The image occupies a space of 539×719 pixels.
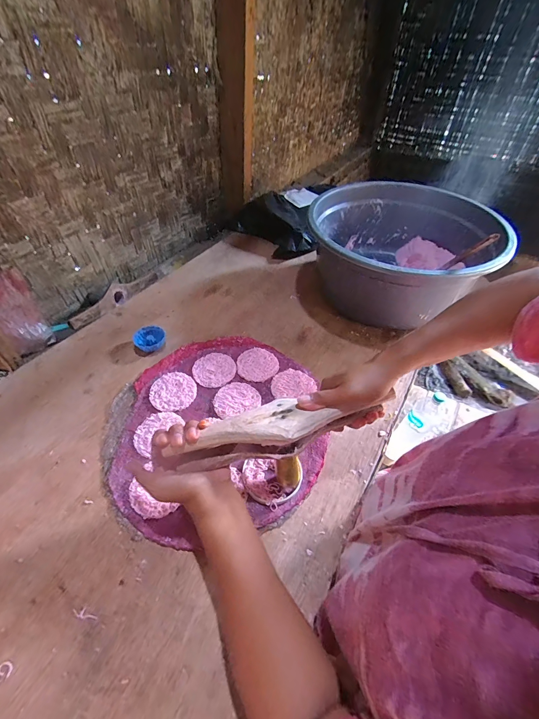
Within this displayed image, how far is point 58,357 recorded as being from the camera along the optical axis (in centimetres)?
61.2

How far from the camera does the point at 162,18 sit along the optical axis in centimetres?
70.1

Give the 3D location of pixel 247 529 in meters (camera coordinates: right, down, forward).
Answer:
(-0.025, 0.192, 0.352)

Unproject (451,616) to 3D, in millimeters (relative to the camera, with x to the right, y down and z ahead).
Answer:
(112, 157, 190)

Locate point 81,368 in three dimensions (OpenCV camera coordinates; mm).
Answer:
(-362, 17, 599)

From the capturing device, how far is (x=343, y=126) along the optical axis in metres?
1.683

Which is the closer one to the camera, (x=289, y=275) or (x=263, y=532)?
(x=263, y=532)

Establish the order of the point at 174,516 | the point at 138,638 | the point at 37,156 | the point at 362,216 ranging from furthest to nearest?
1. the point at 362,216
2. the point at 37,156
3. the point at 174,516
4. the point at 138,638

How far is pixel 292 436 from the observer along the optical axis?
14.17 inches

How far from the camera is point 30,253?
27.39 inches

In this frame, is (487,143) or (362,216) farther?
(487,143)

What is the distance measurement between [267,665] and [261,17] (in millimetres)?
1407

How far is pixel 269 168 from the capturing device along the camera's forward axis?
1292 mm

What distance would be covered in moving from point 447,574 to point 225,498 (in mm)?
229

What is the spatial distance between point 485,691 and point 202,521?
0.865 ft

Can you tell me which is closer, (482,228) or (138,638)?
(138,638)

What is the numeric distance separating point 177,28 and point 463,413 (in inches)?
60.33

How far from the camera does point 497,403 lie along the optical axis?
1.699 metres

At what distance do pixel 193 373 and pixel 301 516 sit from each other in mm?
312

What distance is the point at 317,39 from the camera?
115.8 centimetres

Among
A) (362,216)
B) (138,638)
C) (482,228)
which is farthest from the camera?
(362,216)

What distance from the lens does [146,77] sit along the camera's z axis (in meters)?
0.738

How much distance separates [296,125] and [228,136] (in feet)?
1.584
